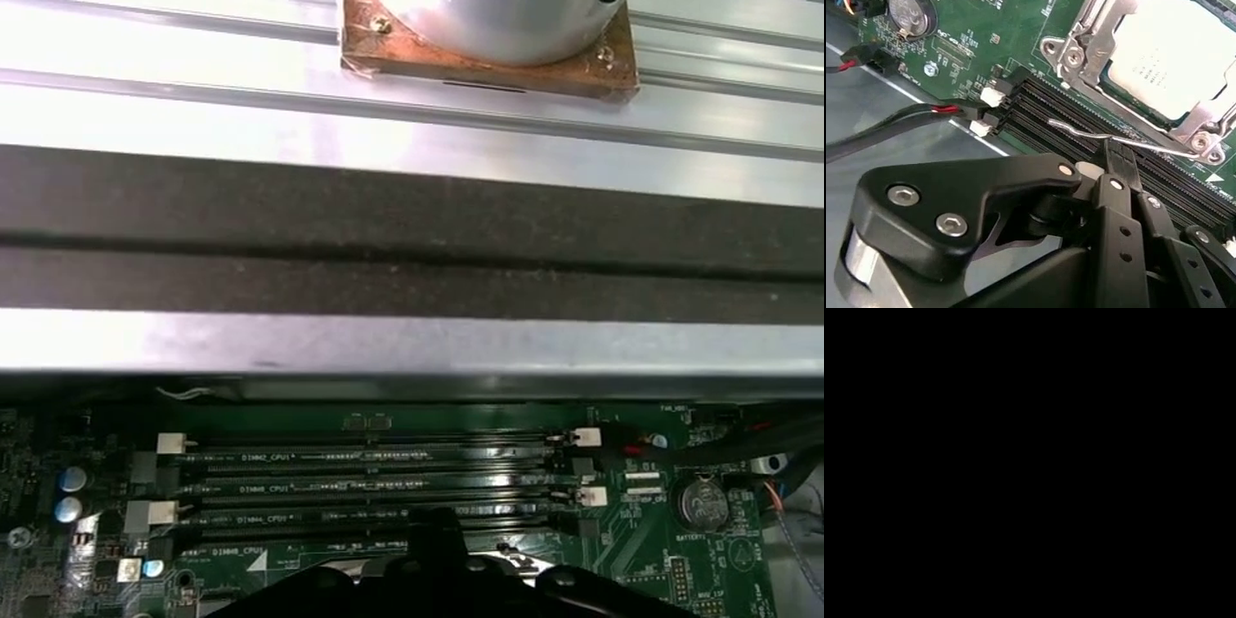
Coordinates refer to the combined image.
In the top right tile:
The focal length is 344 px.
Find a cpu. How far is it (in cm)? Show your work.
Position in the image: (1179, 37)
Edges: (1125, 23), (1221, 87)
Size in pixels = √((1221 - 1125)² + (87 - 23)²) = 115 px
Actual size ≈ 4.7 cm
Depth = focal length · actual size / size in pixels = 344 · 4.7 / 115 = 14.1 cm
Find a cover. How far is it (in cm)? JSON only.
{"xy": [1187, 120], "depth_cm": 15.2}
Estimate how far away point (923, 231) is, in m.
0.068
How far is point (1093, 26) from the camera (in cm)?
14.1
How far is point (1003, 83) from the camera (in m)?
0.153
